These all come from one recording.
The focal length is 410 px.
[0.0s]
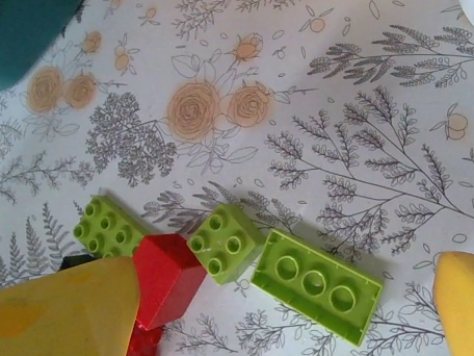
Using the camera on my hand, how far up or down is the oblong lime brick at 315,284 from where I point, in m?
0.093 down
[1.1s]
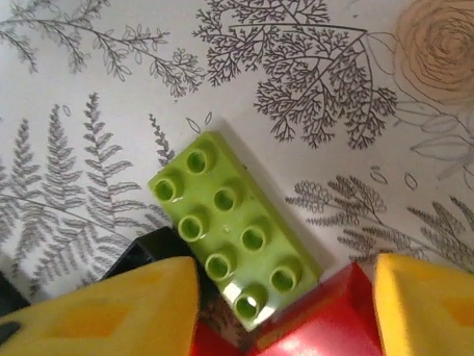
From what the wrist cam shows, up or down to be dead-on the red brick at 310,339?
down
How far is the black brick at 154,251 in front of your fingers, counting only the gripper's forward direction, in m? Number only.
0.033
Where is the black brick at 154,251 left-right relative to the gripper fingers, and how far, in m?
0.043 left
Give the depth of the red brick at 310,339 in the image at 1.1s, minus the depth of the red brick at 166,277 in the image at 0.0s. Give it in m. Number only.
-0.106
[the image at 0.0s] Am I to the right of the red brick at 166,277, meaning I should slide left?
Yes.
